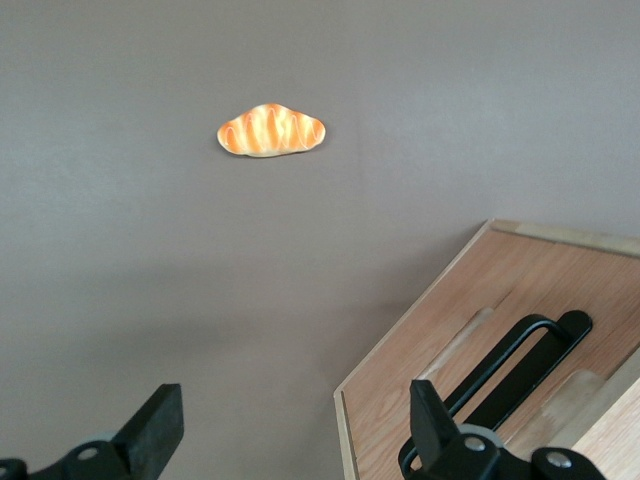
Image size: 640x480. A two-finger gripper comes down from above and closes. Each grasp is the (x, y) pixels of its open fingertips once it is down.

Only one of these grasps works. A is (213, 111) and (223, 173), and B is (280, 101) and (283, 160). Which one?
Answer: B

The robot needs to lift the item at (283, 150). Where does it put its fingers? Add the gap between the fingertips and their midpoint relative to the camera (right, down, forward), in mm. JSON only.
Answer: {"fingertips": [[266, 99], [279, 163]], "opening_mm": 82, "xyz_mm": [-64, -146, 498]}

